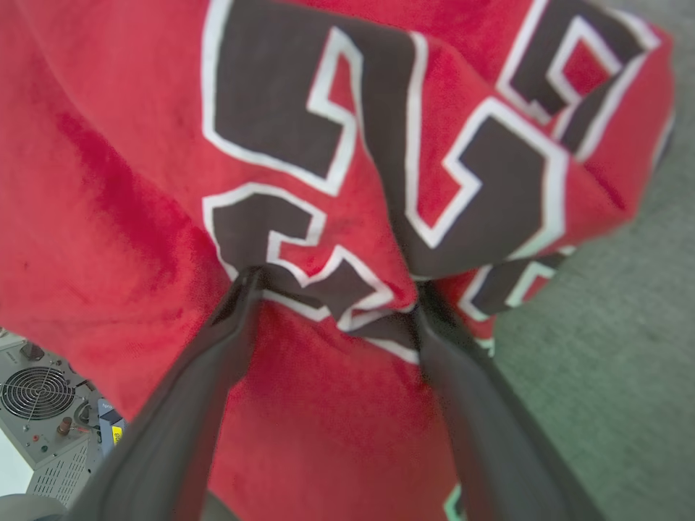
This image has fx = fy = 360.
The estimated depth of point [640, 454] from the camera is 8.2 centimetres.
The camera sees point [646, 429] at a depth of 8.1 centimetres.
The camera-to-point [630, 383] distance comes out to 8.1 centimetres.
